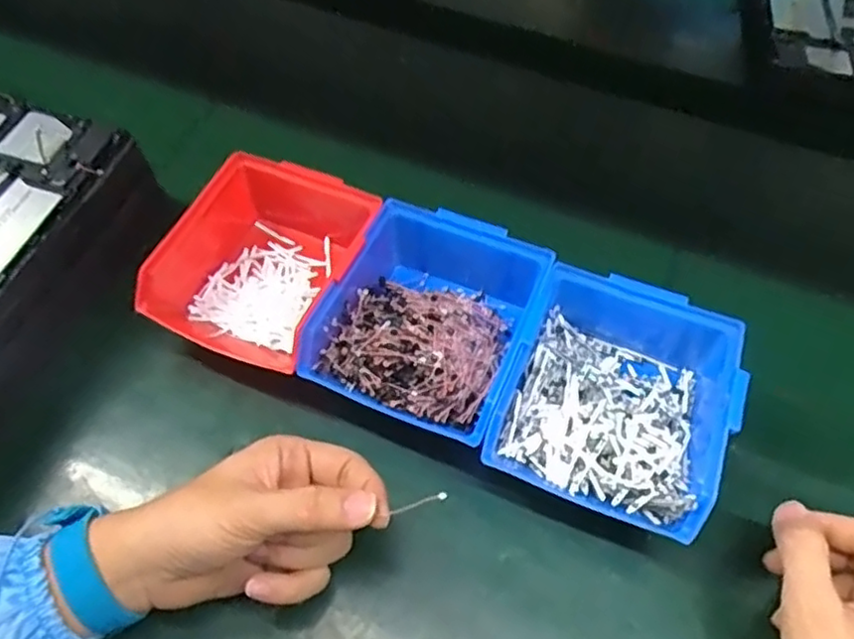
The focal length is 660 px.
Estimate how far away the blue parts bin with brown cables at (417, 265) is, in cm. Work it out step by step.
Endpoints: (460, 215), (381, 414)
Actual size ≈ 13.9 cm
Size in the image = √((460 - 381)² + (414 - 215)²) = 214 px
Distance = focal length · actual size / size in the image = 660 · 13.9 / 214 = 42.9 cm
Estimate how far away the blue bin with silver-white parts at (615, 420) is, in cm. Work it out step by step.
Endpoints: (517, 351), (740, 429)
Actual size ≈ 14.5 cm
Size in the image = √((740 - 517)² + (429 - 351)²) = 236 px
Distance = focal length · actual size / size in the image = 660 · 14.5 / 236 = 40.6 cm
